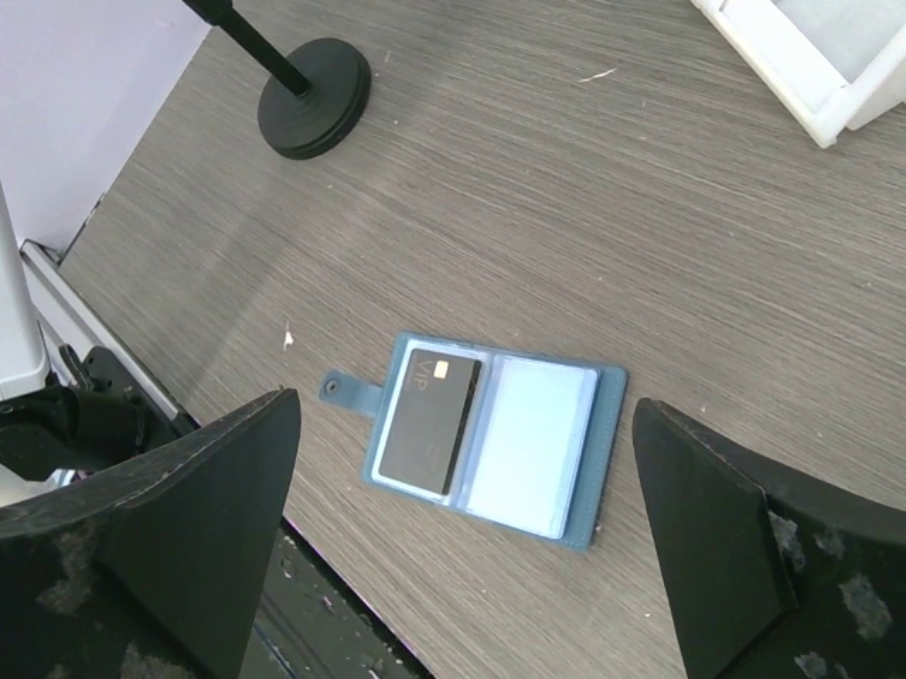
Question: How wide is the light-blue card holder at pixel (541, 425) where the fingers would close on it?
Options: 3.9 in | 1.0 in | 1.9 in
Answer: 3.9 in

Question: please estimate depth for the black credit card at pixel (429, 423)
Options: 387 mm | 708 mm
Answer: 387 mm

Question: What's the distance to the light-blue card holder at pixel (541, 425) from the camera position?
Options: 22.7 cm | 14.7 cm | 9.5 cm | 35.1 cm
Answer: 35.1 cm

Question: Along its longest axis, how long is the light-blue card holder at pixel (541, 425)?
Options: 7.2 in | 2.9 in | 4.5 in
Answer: 7.2 in

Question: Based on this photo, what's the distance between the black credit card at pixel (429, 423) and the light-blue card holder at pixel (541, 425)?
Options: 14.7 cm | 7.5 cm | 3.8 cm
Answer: 7.5 cm

